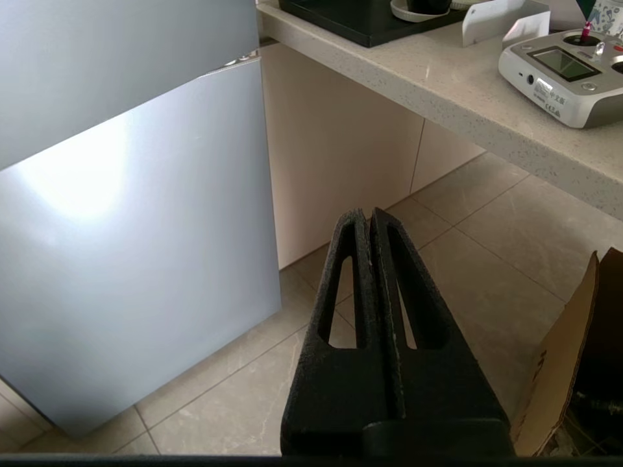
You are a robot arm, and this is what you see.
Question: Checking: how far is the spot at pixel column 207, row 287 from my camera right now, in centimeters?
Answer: 101.3 cm, roughly.

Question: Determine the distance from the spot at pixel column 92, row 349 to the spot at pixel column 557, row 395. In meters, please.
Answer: 0.930 m or so.

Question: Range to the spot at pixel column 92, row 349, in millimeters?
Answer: About 896 mm from the camera.

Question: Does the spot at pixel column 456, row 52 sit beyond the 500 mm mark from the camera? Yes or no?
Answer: yes

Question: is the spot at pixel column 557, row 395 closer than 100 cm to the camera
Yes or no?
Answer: yes

